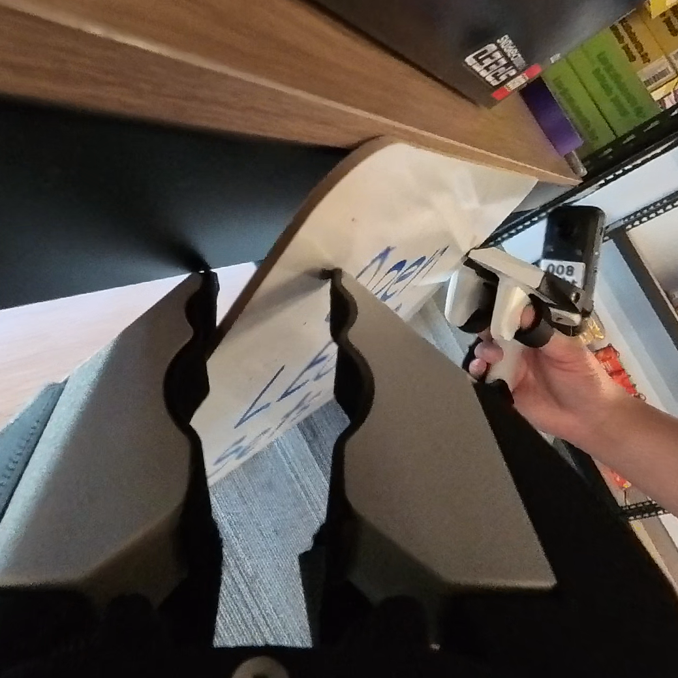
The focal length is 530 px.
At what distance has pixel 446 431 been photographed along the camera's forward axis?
0.286ft

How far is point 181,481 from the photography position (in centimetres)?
7.4

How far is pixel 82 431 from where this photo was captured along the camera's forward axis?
8.0 cm

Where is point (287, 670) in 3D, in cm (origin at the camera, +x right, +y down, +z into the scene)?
(-0.5, 3.3, 5.2)

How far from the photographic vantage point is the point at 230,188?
95 mm

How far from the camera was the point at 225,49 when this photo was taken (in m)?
0.064

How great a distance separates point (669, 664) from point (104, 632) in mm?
60

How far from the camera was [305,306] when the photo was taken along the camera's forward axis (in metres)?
0.158

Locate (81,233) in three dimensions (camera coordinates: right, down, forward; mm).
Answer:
(-42, -17, 80)

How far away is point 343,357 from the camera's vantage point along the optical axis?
103 mm

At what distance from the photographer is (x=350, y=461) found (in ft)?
0.263

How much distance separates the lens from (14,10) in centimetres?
3.9

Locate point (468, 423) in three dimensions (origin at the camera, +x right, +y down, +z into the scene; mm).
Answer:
(20, 14, 89)
